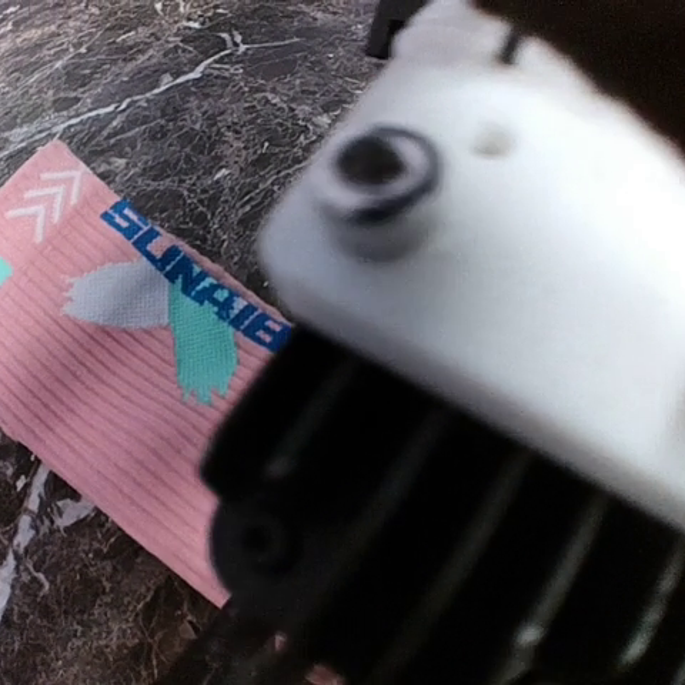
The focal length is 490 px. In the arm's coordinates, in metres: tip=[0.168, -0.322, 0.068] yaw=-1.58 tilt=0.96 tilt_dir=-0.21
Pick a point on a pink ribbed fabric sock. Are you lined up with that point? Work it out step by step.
Pink ribbed fabric sock: at (99, 338)
Where the gripper would land if lowered straight down: (328, 600)
Error right in the picture ≈ -0.086 m
Error up in the picture ≈ 0.081 m
Picture right, in the arm's axes = (cos(yaw), sin(yaw)) = (cos(-1.58), sin(-1.58)) = (-0.009, -1.000)
Picture up, in the arm's axes = (-sin(yaw), cos(yaw)) = (1.000, -0.009)
Move = error right × picture right + error up × picture up = -0.086 × (-0.009, -1.000) + 0.081 × (1.000, -0.009) = (0.082, 0.085) m
Goal = tip + move = (0.168, -0.322) + (0.082, 0.085) = (0.250, -0.237) m
Length of the move = √(0.082² + 0.085²) = 0.118 m
Lined up (within 0.02 m)? 0.118 ≥ 0.02, so no
